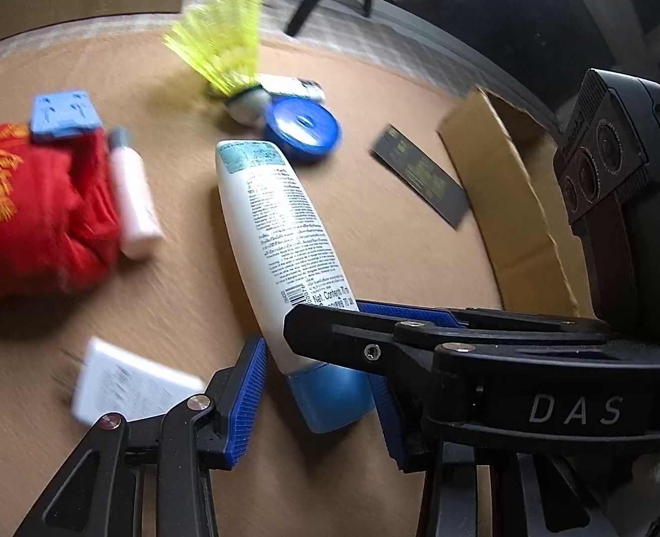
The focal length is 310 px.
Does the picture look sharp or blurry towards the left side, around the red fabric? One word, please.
Blurry
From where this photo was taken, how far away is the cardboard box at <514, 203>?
7.8 inches
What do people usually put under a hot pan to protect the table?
a trivet
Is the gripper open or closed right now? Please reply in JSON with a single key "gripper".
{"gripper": "open"}
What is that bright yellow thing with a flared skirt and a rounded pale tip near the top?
a badminton shuttlecock
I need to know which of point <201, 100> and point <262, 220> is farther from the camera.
Point <201, 100>
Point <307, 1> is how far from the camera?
8.5 inches
